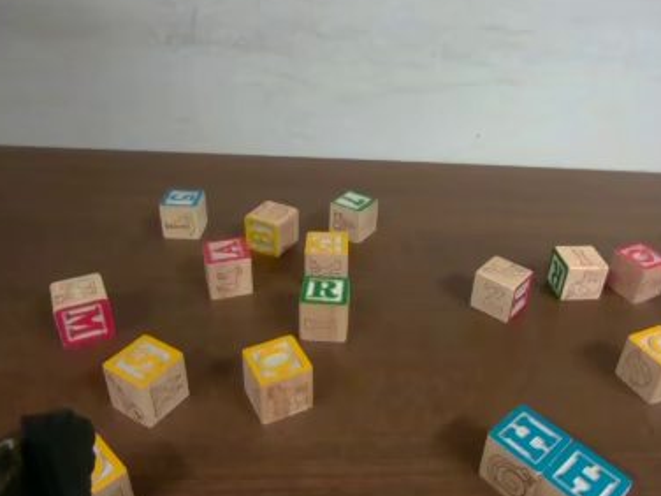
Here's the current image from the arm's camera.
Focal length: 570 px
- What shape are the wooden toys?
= cubes
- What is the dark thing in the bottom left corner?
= It looks like part of the robot's gripper.
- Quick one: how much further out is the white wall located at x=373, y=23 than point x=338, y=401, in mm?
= 224
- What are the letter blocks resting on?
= a brown wooden surface
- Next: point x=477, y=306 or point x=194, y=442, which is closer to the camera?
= point x=194, y=442
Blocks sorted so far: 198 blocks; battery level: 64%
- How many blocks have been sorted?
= 198 blocks have been sorted so far.
